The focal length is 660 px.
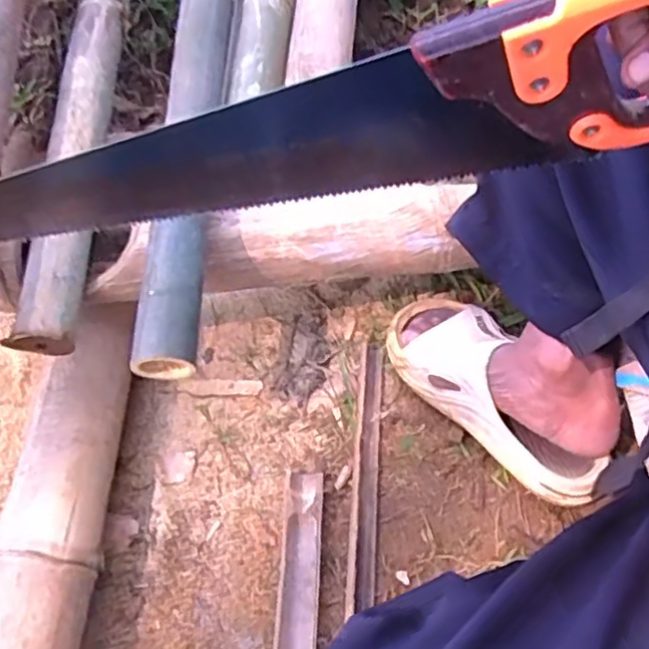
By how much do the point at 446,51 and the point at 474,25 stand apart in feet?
0.055

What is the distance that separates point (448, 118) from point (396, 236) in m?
0.306

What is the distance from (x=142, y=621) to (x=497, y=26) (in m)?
0.579

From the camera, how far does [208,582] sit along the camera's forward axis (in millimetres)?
639

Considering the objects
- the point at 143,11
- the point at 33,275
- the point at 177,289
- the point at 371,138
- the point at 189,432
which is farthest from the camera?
the point at 143,11

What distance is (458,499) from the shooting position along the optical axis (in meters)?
0.661

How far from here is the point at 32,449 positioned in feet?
2.043

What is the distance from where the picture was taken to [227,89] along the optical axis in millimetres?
661

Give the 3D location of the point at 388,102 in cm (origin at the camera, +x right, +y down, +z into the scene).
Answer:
(3.5, -11.6, 33.7)

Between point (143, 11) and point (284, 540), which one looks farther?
point (143, 11)

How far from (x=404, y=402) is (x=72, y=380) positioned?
1.086 ft

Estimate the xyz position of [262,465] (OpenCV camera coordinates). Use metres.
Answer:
(-0.058, 0.141, 0.674)

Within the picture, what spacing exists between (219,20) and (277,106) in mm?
433

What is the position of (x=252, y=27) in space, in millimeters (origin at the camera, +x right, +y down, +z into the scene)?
(-74, -321, 706)

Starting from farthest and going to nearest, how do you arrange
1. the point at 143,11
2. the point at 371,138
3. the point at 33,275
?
the point at 143,11 → the point at 33,275 → the point at 371,138

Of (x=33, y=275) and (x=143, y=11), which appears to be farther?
(x=143, y=11)

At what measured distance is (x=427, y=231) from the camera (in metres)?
0.652

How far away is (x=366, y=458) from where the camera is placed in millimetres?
675

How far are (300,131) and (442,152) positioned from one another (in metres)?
0.084

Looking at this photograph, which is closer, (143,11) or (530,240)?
(530,240)

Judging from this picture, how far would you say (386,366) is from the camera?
0.712m

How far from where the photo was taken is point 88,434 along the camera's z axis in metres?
0.632

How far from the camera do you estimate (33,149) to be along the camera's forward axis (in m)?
0.865
